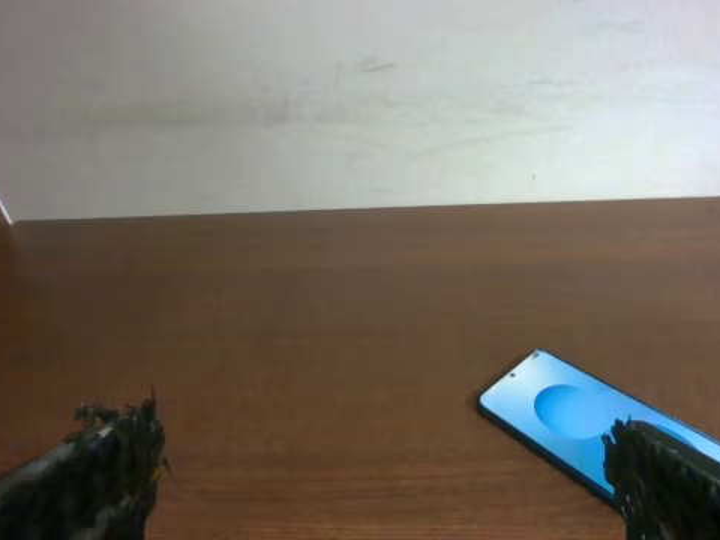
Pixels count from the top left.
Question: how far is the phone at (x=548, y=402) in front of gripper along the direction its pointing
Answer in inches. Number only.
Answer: 7.0

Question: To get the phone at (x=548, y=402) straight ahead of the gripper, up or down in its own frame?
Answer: down

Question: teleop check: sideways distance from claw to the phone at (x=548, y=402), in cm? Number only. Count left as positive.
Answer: -10.2

